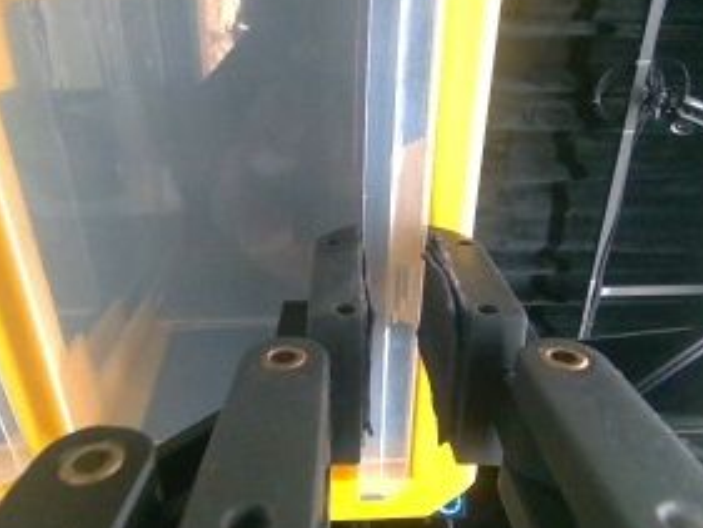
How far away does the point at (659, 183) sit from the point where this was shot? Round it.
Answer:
78 inches
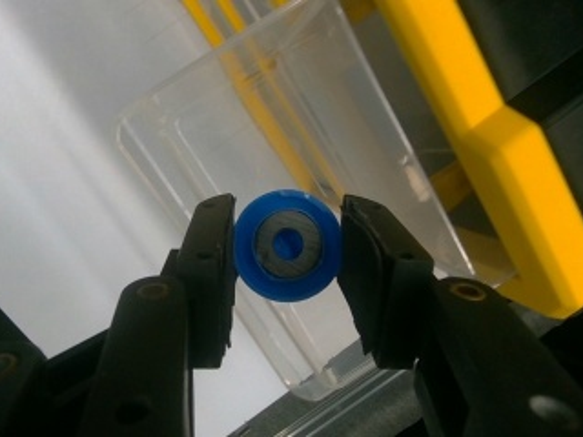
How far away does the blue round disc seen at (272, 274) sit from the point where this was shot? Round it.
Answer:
4 inches
